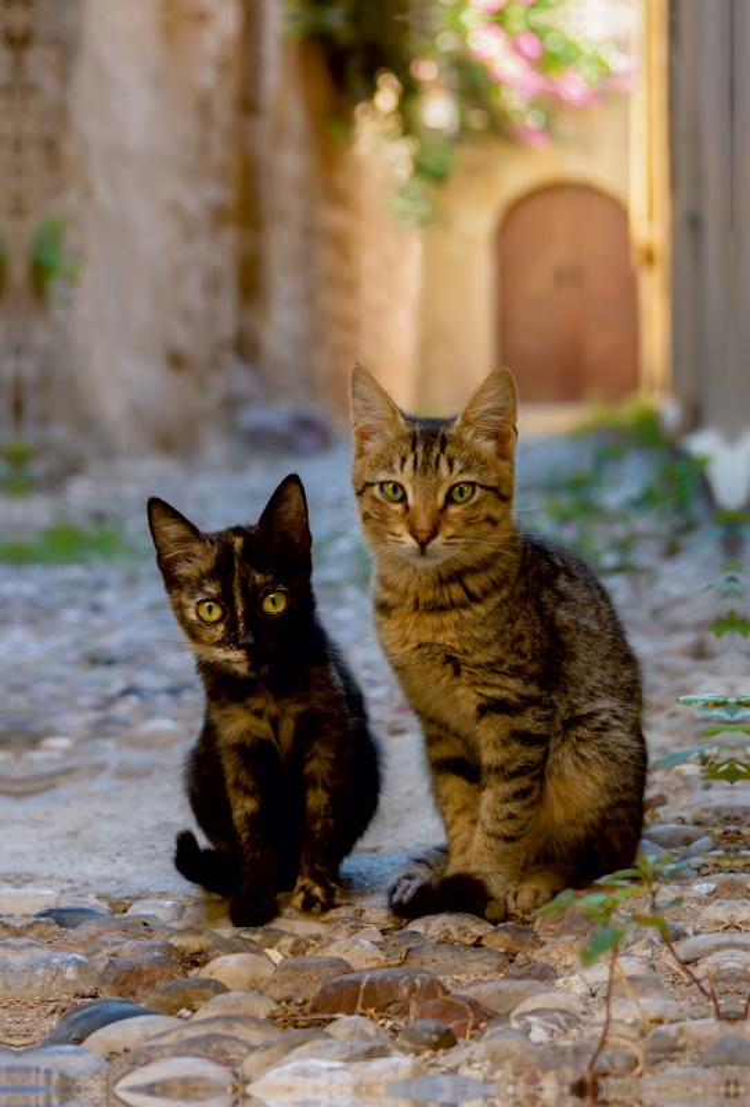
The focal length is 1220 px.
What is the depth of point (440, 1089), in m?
1.858
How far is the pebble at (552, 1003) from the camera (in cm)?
208.4
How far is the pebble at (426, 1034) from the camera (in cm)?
200.8
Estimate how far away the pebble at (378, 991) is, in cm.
216.8
